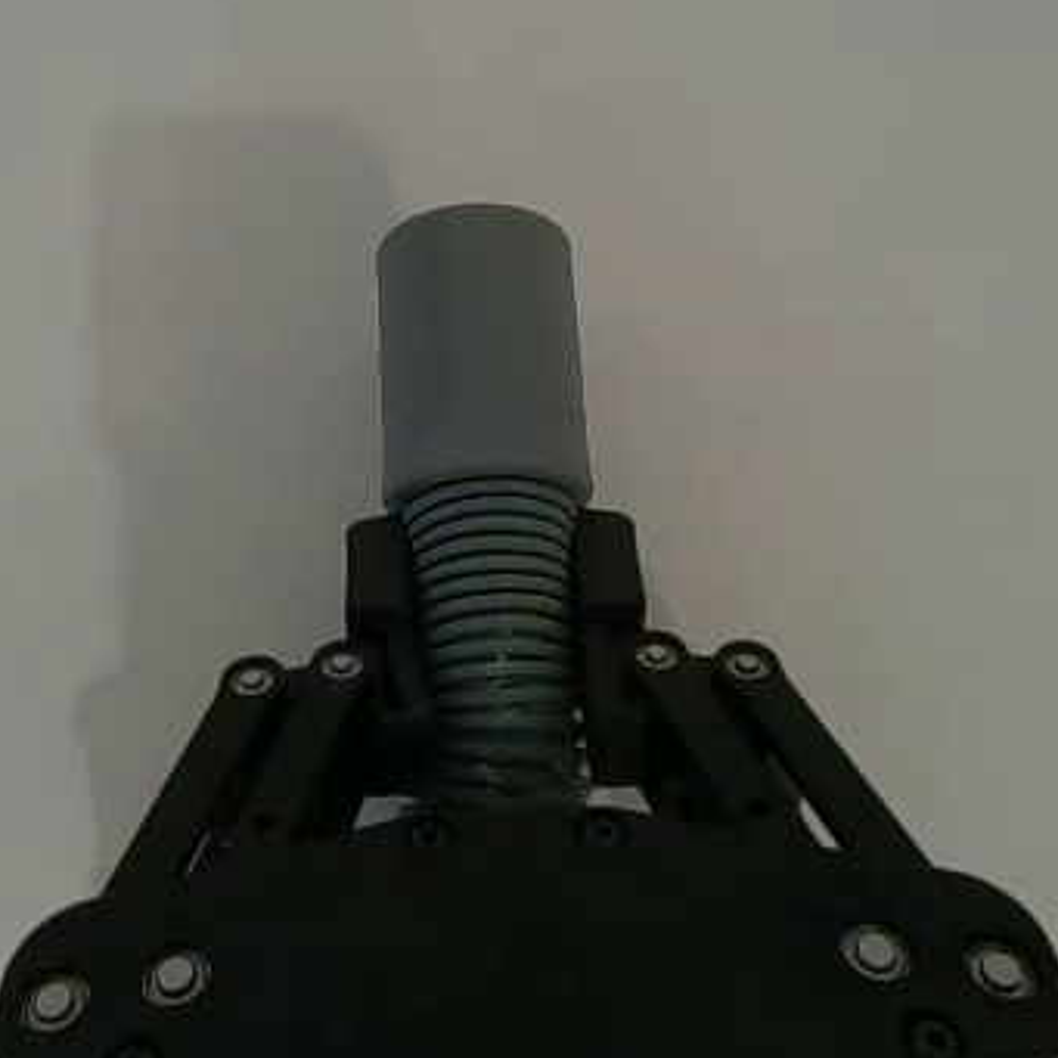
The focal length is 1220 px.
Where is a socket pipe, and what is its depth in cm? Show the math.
Pixel: (485, 361)
Endpoints: (392, 510), (584, 501)
Size in the image = √((584 - 392)² + (510 - 501)²) = 192 px
True size ≈ 2.7 cm
Depth = focal length × true size / size in the image = 1220 × 2.7 / 192 = 17.2 cm
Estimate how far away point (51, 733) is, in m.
0.183
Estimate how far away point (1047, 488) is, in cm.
18.9
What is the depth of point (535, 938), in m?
0.105
